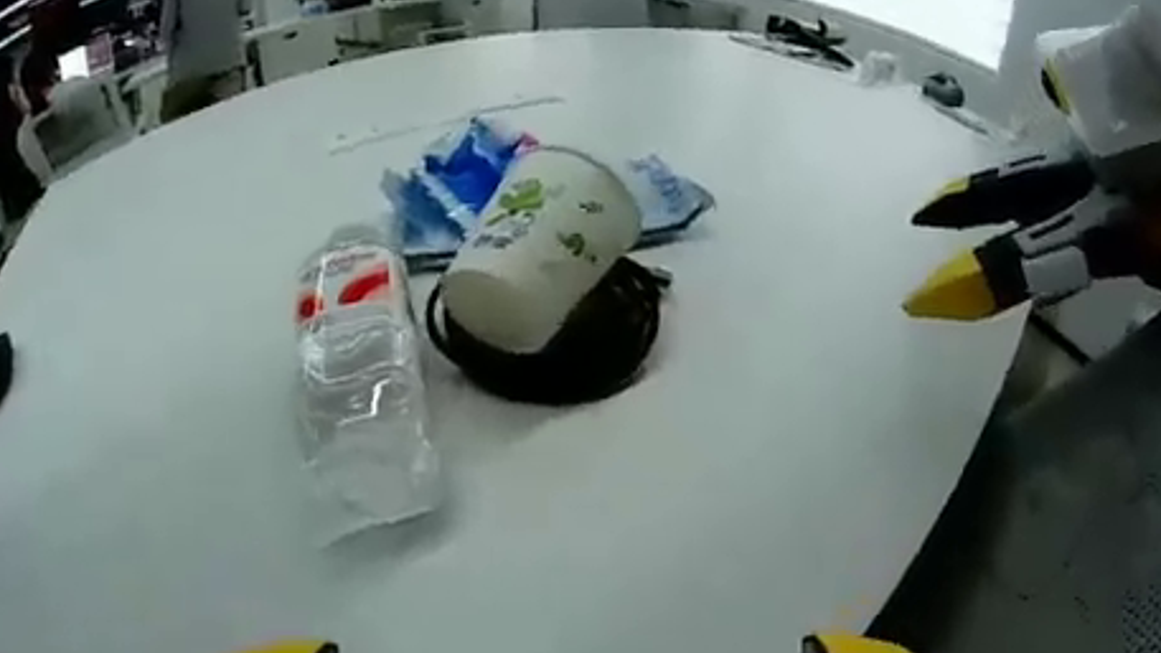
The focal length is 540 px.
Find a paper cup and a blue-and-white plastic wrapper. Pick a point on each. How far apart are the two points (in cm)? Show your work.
Paper cup: pixel (560, 222), depth ≈ 21.5 cm
Blue-and-white plastic wrapper: pixel (435, 196), depth ≈ 33.6 cm
Difference in the image plane ≈ 10.8 cm
Depth difference = 33.6 − 21.5 = 12.1 cm
Total distance = √(difference in the image plane² + depth difference²) = √(10.8² + 12.1²) = 16.2 cm
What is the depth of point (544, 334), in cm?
22.3
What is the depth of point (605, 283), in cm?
28.2
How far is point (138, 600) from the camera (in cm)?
15.8
